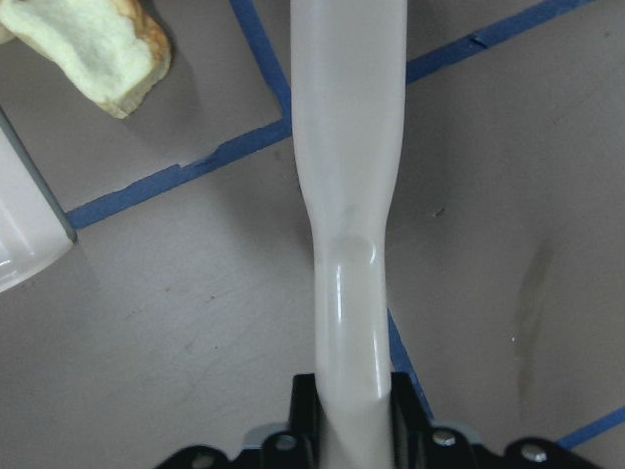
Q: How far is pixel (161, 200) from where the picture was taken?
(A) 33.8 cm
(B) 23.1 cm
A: B
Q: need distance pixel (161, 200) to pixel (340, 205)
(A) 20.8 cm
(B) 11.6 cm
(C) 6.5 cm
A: B
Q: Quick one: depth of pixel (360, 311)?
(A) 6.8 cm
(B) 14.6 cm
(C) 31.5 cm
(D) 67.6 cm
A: B
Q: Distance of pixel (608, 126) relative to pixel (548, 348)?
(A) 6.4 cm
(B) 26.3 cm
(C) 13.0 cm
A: C
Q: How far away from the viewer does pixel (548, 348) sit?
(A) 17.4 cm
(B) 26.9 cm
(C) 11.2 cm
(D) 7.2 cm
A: B
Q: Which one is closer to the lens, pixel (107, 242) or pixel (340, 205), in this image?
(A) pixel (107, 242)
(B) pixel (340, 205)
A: B
